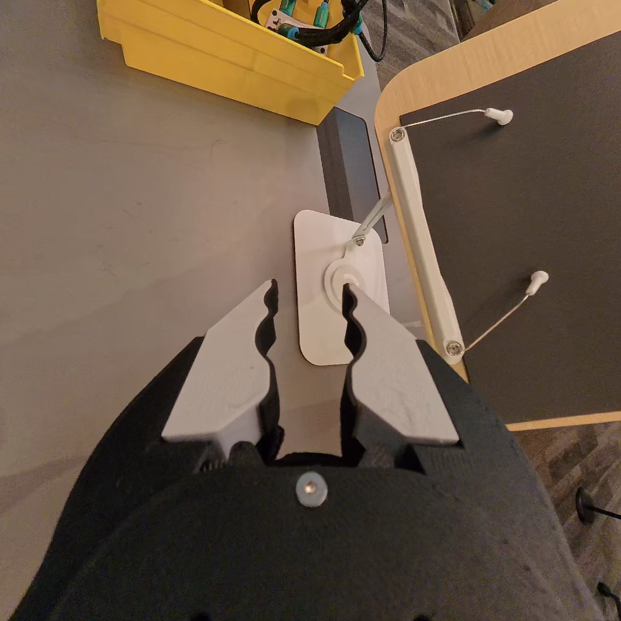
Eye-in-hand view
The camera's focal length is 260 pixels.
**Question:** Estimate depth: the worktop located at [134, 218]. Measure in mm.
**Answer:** Roughly 276 millimetres.

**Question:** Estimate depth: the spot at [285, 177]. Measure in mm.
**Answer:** Roughly 384 millimetres.

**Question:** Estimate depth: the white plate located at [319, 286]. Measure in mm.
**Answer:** Roughly 370 millimetres.

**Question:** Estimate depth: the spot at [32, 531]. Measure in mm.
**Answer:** Roughly 199 millimetres.

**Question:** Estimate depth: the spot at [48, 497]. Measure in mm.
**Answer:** Roughly 206 millimetres.

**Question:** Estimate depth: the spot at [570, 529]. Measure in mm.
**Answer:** Roughly 1869 millimetres.

